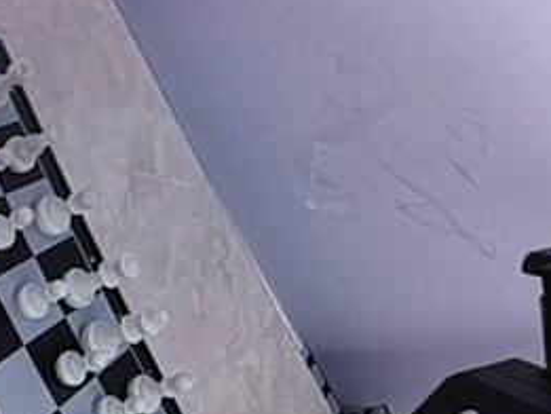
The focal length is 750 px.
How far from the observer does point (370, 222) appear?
593 millimetres

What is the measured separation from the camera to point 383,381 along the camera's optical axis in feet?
2.118

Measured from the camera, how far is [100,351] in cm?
33.5

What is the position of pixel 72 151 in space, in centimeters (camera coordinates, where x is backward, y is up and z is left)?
(-40.9, 3.3, 11.3)

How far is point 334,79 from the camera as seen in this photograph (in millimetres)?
559

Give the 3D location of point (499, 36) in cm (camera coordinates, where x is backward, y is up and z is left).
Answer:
(-50.8, 12.4, -15.7)

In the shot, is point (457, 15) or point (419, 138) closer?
point (457, 15)

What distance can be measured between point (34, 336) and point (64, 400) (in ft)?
0.102

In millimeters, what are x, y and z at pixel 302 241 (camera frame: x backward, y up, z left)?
(-618, -29, -23)

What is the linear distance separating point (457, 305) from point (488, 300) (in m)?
0.027

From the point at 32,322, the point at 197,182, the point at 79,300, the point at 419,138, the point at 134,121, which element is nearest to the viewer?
the point at 32,322

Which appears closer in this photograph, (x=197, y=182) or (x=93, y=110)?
(x=93, y=110)

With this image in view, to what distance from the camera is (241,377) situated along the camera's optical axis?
47.6cm

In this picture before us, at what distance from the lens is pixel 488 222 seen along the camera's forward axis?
563mm

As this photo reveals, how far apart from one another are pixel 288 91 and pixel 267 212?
0.104 meters

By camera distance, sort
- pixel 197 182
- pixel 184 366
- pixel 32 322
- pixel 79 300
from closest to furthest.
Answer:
pixel 32 322 → pixel 79 300 → pixel 184 366 → pixel 197 182

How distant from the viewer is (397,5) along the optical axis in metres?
0.523

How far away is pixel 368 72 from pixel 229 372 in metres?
0.242

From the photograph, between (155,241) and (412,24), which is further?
(412,24)

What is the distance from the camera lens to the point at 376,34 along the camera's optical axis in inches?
21.09

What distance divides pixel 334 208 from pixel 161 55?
0.608 ft

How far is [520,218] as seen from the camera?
21.76 inches

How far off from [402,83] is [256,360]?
227 millimetres
